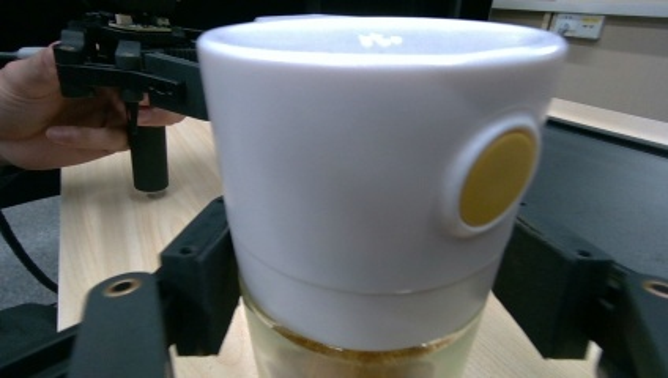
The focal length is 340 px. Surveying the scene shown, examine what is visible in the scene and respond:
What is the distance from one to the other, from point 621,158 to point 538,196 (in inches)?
5.31

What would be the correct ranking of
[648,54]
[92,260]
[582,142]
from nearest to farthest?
[92,260] → [582,142] → [648,54]

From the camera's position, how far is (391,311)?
60 mm

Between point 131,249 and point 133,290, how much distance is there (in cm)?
19.6

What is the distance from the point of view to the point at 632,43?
1093 mm

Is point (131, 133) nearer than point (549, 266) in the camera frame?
No

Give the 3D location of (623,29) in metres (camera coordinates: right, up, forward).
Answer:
(0.931, 0.514, 1.094)

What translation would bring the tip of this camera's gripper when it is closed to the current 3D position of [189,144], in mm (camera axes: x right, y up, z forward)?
(-164, 55, 258)

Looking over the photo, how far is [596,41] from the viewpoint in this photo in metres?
1.15

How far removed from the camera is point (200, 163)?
13.08 inches

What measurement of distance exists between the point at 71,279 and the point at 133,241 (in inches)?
1.58

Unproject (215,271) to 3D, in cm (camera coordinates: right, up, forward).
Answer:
(-2.5, -1.7, 7.1)

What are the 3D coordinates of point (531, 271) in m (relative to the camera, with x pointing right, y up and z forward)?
(0.044, -0.018, 0.075)

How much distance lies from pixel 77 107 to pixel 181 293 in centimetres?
23.4

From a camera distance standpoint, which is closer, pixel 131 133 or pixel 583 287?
pixel 583 287

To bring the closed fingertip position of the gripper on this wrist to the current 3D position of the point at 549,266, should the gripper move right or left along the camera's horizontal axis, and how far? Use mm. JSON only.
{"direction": "right", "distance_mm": 35}

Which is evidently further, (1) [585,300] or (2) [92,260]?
(2) [92,260]

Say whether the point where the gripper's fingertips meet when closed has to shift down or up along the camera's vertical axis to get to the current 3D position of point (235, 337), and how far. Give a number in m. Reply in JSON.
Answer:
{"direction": "down", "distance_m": 0.068}

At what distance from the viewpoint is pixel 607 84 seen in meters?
1.18

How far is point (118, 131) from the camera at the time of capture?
24.5cm

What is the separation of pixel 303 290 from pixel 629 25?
1.49 meters

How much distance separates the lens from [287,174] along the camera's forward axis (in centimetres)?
5.0

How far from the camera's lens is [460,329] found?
7.1 centimetres

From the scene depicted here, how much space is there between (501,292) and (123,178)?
32.4cm

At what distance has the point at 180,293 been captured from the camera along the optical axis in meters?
0.07

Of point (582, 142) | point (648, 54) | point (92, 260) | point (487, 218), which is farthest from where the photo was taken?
point (648, 54)

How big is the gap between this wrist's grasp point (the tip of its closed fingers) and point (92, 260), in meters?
0.20
